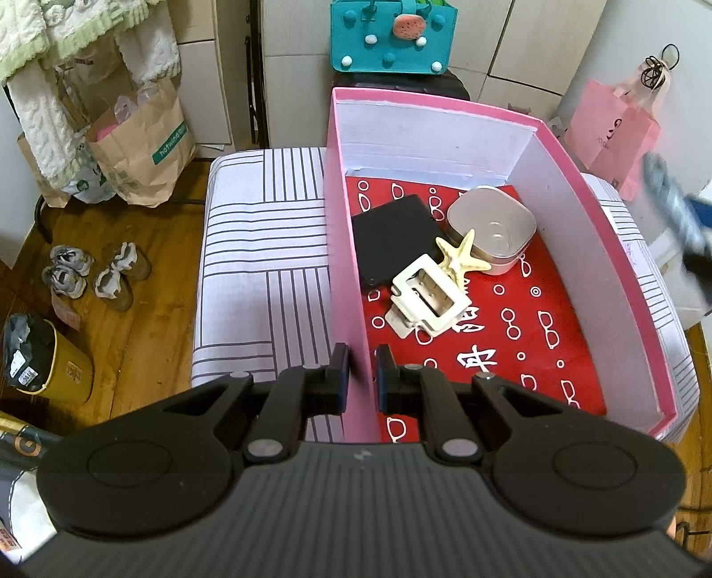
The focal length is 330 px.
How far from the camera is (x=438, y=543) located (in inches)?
1.44

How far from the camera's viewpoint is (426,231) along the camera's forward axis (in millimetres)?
273

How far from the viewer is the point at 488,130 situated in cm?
27.7

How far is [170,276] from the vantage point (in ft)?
3.174

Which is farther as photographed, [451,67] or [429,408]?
[451,67]

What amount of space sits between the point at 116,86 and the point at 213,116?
401mm

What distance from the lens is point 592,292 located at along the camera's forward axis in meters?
0.226

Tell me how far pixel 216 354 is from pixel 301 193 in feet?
0.564

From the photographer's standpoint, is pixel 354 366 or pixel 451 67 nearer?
pixel 354 366

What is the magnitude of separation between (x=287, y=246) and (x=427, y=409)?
0.754 ft

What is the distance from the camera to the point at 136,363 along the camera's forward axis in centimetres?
80.8

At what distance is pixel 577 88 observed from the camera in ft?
2.891

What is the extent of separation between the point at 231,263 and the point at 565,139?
1.088m

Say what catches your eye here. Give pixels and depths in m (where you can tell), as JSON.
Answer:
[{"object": "pale starfish", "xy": [460, 255], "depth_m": 0.255}, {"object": "striped cushion", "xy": [263, 248], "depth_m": 0.278}, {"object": "white hair clip", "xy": [429, 295], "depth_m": 0.246}, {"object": "pink bag", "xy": [618, 133], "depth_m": 0.665}, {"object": "pink box", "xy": [342, 248]}, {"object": "yellow bin", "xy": [48, 360]}]

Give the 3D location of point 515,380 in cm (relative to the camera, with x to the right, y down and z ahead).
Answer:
(12.0, 8.1, 22.7)

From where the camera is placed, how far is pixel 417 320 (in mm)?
228

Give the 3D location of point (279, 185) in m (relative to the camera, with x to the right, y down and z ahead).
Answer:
(-0.080, -0.089, 0.319)

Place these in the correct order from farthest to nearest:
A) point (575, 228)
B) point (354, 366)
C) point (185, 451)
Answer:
1. point (575, 228)
2. point (354, 366)
3. point (185, 451)
